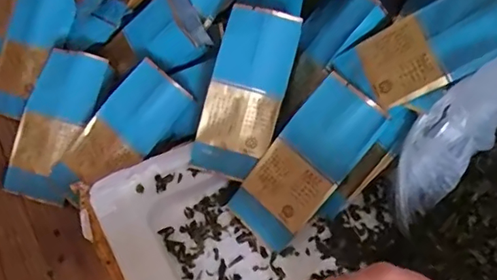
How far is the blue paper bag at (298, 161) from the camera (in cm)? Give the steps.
Opposite edges: (363, 95), (251, 229)
Physical size ≈ 12.8 cm
Size in pixels = sqrt((363 - 251)^2 + (229 - 95)^2) = 175 px
Focal length ≈ 500 px
Distance = focal length * physical size / size in pixels = 500 * 12.8 / 175 = 36.6 cm
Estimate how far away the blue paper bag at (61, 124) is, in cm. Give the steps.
Opposite edges: (81, 51), (32, 198)
Physical size ≈ 12.7 cm
Size in pixels = sqrt((81 - 32)^2 + (198 - 51)^2) = 155 px
Distance = focal length * physical size / size in pixels = 500 * 12.7 / 155 = 41.0 cm
